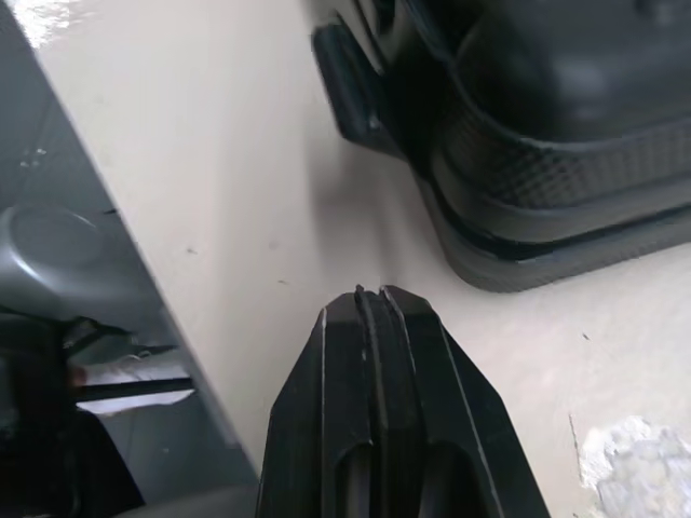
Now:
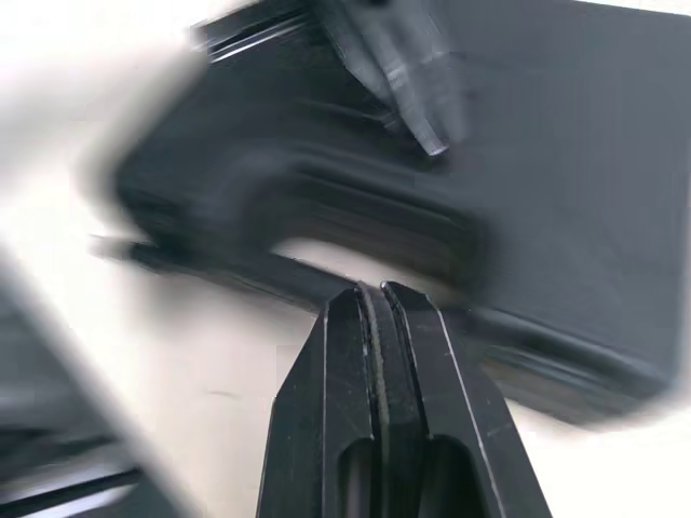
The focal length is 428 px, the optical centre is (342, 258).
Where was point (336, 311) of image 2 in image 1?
on the gripper
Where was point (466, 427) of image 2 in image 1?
on the gripper
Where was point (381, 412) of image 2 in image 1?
on the gripper
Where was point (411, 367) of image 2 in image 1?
on the gripper
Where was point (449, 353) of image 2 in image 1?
on the gripper
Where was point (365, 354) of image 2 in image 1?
on the gripper
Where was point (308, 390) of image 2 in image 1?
on the gripper
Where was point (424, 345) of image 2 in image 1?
on the gripper
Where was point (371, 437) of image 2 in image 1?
on the gripper
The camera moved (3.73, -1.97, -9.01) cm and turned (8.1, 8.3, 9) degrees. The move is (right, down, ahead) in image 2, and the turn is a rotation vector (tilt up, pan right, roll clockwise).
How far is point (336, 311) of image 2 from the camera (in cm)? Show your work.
Match in image 1: it moves with the camera, so can't triangulate
Depth ≈ 7.5 cm
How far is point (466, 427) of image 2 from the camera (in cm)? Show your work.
Match in image 1: it moves with the camera, so can't triangulate
Depth ≈ 5.6 cm
